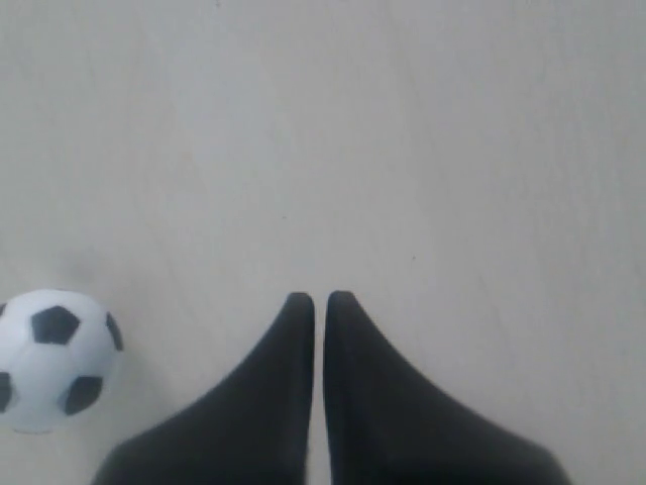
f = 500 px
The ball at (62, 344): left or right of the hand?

Left

